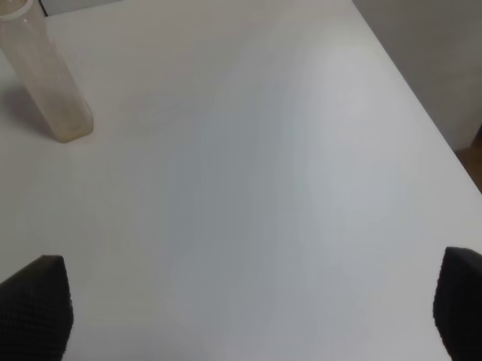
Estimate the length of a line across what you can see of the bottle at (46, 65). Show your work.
Real size ≈ 4.3 cm
Endpoints: (20, 78), (62, 58)
Size in the image = √((62 − 20)² + (78 − 58)²) = 47 px
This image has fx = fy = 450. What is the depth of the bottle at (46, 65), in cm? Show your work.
Depth = focal length × real size / size in the image = 450 × 4.3 / 47 = 41.2 cm
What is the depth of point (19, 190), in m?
0.445
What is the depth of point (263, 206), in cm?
40.9
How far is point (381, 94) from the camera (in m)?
0.487
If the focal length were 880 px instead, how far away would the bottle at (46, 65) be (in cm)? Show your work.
Depth = focal length × real size / size in the image = 880 × 4.3 / 47 = 80.5 cm
